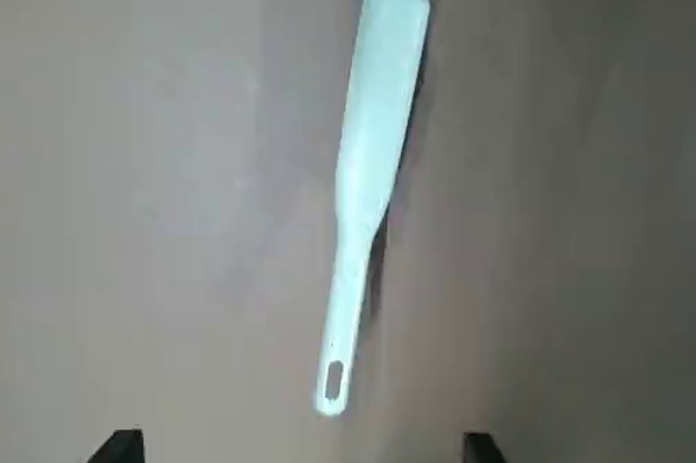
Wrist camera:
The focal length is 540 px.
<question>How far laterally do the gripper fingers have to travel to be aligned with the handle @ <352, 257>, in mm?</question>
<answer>Right: 17 millimetres.</answer>
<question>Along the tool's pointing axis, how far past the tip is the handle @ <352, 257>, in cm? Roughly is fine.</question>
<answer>23 centimetres.</answer>
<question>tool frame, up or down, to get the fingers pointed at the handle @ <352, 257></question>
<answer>Up.</answer>
